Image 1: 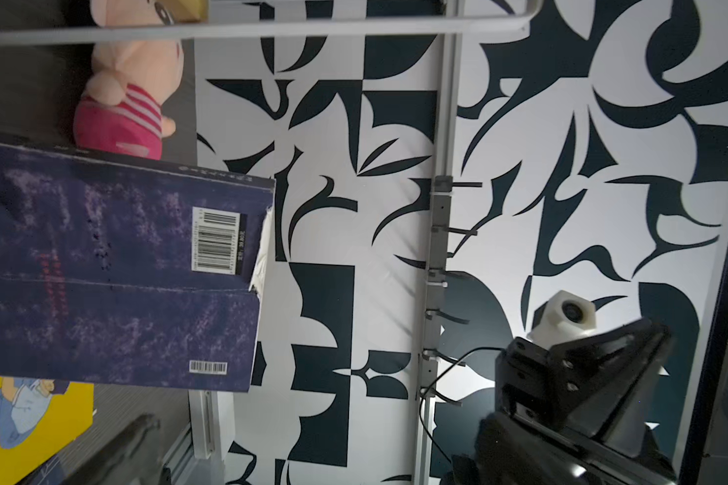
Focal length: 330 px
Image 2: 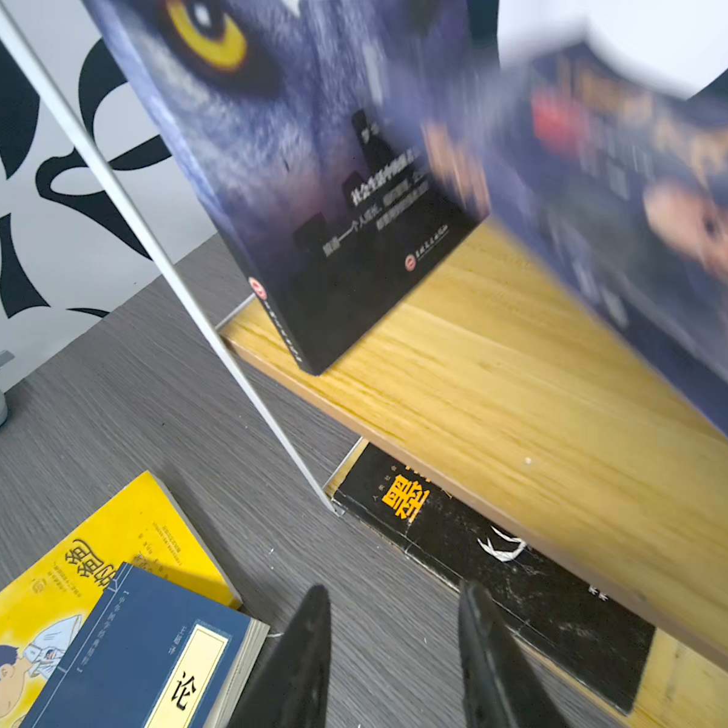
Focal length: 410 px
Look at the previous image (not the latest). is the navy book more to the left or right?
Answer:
left
